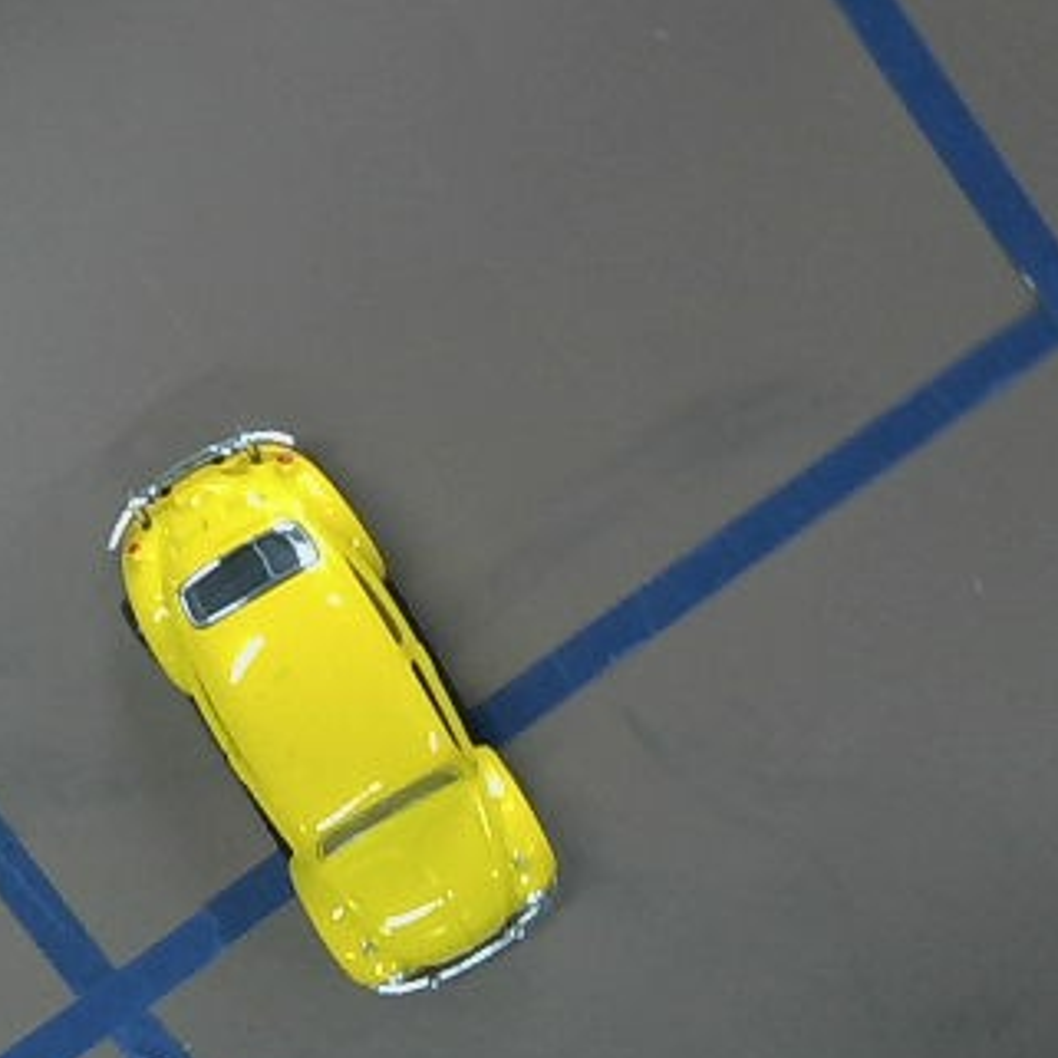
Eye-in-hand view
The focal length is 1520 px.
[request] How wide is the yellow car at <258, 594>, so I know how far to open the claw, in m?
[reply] Looks like 0.042 m.
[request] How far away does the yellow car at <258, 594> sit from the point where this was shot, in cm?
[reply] Roughly 27.7 cm.
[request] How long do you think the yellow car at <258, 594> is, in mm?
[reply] Roughly 115 mm.
